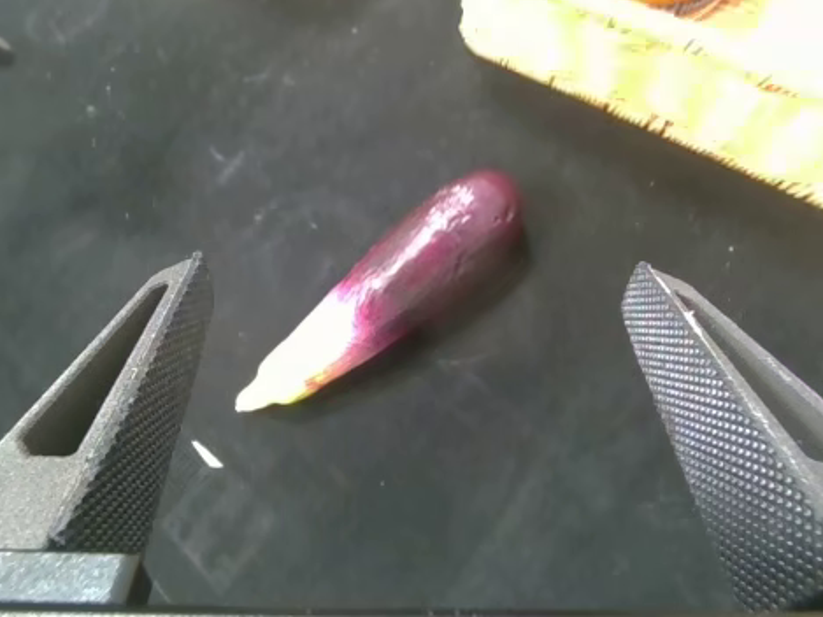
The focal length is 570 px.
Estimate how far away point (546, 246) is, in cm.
27.9
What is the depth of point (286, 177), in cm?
33.1
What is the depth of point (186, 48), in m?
0.384
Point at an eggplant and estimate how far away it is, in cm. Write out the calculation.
Location: (397, 286)
Edge pixels: (259, 409), (517, 187)
Span in the image = sqrt((517 - 259)**2 + (409 - 187)**2) = 340 px
Physical span ~ 16.4 cm
Depth = focal length * physical span / span in the image = 570 * 16.4 / 340 = 27.5 cm
